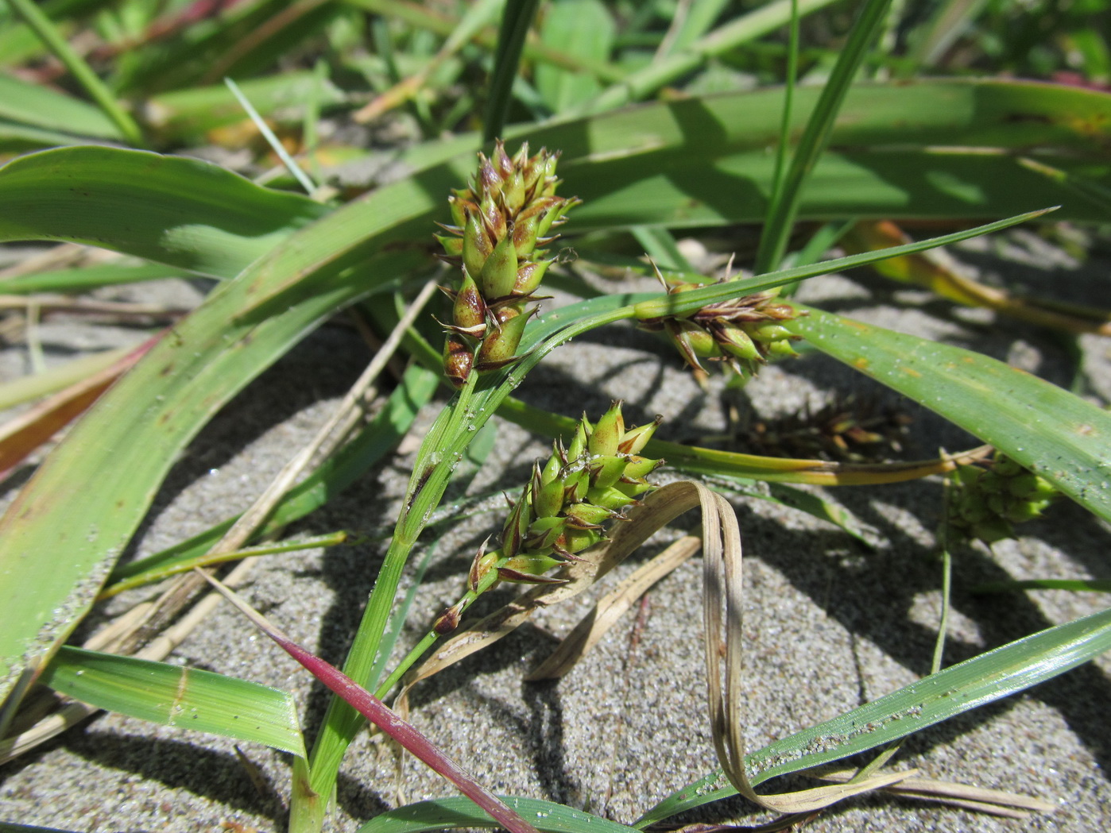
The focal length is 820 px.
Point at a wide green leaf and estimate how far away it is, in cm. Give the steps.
Location: (179, 696)
Opposite edges: (48, 668), (299, 727)
Apparent span = √((299 − 48)² + (727 − 668)²) = 258 px
Physical span ≈ 2.3 cm
Distance = focal length × physical span ÷ apparent span = 820 × 2.3 ÷ 258 = 7.3 cm
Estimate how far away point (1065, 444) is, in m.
0.075
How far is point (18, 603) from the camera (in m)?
0.074
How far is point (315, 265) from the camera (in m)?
0.096
